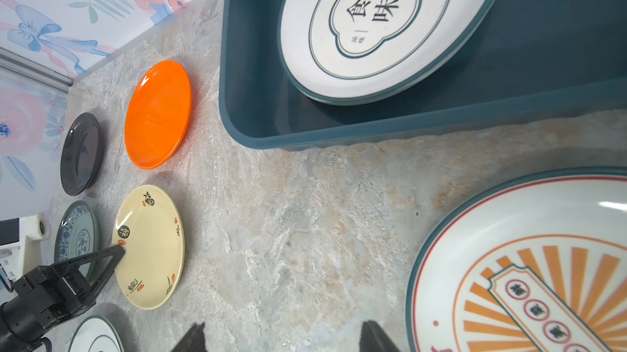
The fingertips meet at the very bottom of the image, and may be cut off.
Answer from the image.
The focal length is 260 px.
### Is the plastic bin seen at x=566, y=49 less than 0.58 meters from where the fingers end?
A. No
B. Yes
B

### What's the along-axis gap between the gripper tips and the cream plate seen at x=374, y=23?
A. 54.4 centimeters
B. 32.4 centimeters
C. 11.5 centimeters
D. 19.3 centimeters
D

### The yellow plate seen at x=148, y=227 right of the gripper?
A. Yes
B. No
B

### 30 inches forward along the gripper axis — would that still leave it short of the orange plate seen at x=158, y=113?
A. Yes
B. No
B

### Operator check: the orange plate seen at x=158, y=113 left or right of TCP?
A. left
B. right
A

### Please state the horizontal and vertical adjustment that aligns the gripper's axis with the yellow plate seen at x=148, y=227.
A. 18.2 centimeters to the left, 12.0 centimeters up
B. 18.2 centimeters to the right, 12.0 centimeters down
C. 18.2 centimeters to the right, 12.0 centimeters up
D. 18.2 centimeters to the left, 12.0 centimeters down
D

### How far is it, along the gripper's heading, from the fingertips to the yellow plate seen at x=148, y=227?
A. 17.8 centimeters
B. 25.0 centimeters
B

